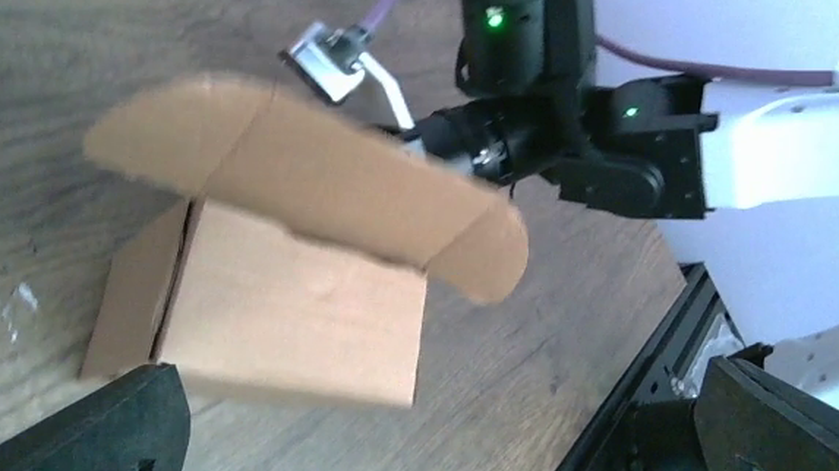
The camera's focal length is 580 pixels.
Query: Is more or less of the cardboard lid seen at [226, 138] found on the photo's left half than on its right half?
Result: more
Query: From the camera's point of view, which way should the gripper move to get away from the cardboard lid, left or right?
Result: right
